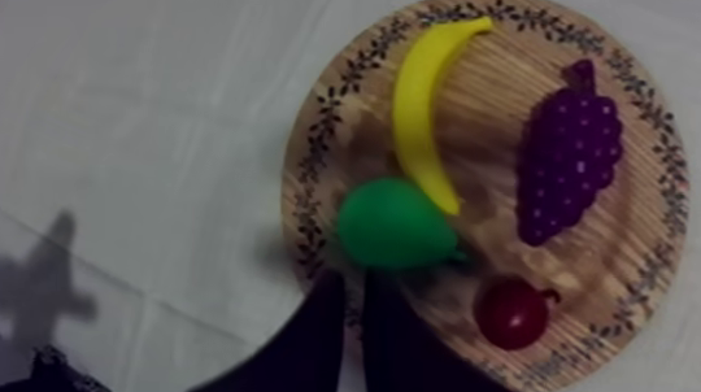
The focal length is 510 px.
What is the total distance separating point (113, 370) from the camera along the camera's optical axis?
0.42 m

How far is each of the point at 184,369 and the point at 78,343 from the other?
5.02 inches

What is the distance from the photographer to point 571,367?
0.33 meters

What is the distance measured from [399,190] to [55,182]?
0.36m

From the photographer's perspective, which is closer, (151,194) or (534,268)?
(534,268)

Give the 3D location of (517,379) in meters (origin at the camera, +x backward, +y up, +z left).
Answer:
(-0.335, -0.134, -0.120)

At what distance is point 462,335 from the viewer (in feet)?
1.14

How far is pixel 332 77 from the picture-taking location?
38.4 cm

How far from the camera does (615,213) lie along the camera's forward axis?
1.087 ft

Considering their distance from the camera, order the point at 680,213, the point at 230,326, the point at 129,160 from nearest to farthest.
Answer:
the point at 680,213, the point at 230,326, the point at 129,160

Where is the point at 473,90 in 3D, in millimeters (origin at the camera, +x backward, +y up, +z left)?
(-366, 80, -92)

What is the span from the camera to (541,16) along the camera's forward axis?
35.0cm

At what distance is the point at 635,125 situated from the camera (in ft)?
1.08

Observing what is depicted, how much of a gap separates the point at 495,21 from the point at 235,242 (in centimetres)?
26.9

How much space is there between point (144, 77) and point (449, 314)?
0.34m

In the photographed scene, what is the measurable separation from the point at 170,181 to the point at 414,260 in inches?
8.87

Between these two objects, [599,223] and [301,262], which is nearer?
[599,223]

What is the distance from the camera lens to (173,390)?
402 millimetres

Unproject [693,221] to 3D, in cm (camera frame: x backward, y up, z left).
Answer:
(-32.0, -2.0, -26.1)

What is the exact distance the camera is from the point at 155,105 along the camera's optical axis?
43.4 cm

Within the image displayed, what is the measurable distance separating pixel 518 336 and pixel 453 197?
0.11 m

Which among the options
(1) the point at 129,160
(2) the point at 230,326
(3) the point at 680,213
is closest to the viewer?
(3) the point at 680,213
